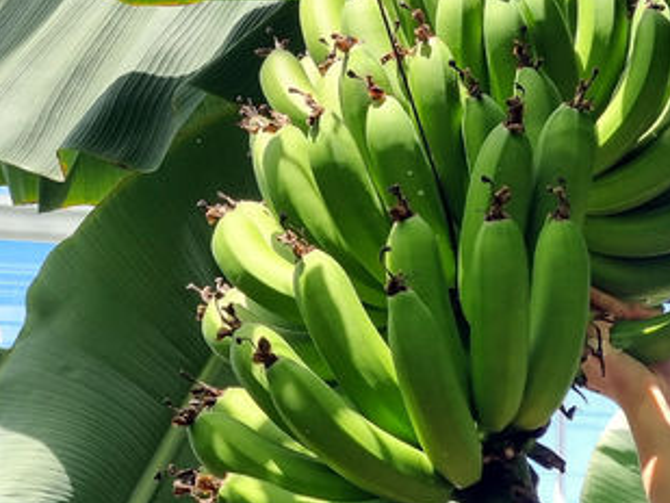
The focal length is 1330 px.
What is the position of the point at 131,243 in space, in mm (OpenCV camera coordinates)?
(-311, -12, 2091)

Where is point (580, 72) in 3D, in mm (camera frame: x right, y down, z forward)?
(254, -186, 1359)

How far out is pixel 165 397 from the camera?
207 centimetres

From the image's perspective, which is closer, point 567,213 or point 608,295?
point 567,213

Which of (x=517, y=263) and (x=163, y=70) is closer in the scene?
(x=517, y=263)

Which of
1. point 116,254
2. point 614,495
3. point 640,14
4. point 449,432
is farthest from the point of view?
point 614,495

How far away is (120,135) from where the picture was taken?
2138 mm

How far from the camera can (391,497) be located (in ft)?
3.71

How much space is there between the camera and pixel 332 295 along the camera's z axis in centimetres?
114

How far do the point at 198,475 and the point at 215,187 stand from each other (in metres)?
0.96

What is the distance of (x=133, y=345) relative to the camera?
206 cm

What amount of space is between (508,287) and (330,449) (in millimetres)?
199

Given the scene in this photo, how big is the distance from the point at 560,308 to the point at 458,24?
0.37m

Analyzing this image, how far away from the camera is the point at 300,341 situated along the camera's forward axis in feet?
4.31

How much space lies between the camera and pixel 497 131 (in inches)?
44.9

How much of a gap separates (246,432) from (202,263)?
0.86 metres

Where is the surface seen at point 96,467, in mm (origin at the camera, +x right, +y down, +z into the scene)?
(-358, 327, 2057)

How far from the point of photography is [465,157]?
129 cm

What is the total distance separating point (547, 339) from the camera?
110cm

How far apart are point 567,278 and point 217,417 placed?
0.37m

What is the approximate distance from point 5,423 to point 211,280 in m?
0.37

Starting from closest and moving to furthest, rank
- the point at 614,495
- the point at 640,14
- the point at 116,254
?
the point at 640,14
the point at 116,254
the point at 614,495

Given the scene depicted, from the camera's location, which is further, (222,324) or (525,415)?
(222,324)
